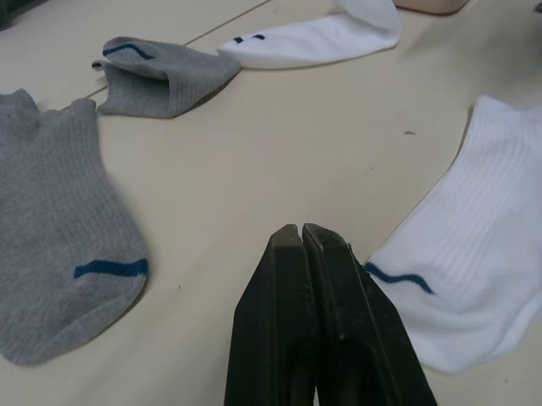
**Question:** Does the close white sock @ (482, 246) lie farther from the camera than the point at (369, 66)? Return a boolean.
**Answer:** false

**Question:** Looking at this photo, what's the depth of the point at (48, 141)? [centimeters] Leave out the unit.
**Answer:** 24.1

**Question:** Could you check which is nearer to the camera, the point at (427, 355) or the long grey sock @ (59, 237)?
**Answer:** point at (427, 355)

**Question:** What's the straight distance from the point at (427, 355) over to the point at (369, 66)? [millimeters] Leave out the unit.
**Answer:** 247

